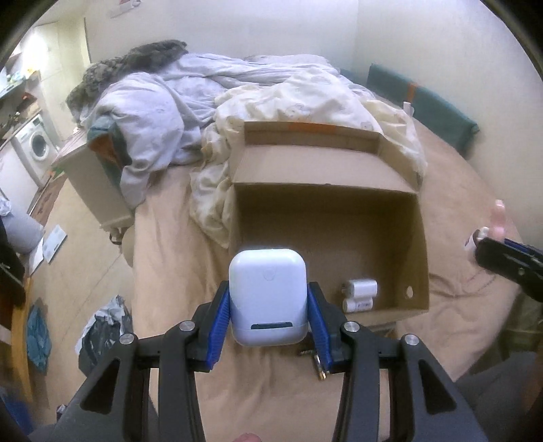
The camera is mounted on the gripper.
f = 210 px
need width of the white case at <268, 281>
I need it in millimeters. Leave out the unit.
39

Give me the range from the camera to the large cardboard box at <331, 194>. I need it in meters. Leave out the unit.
0.281

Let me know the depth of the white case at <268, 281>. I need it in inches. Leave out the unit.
4.0

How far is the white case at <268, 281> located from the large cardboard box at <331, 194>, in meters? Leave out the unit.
0.212

